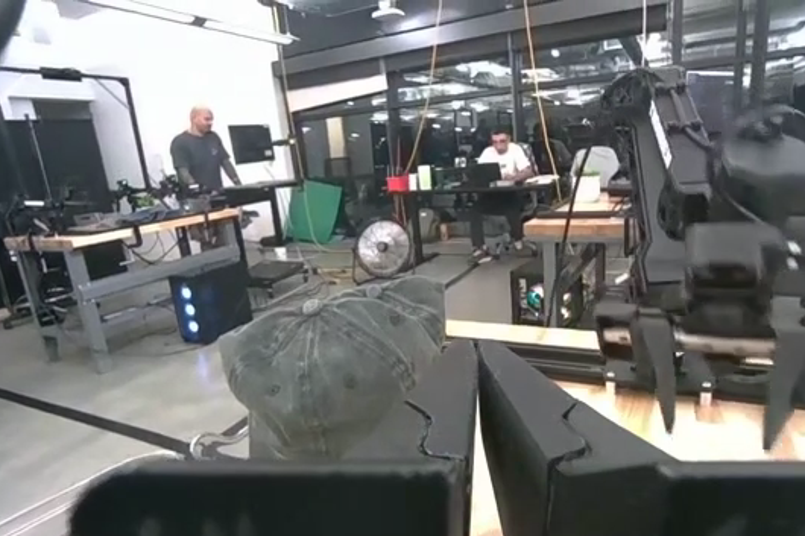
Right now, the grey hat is twenty-nine centimetres from the gripper tips.
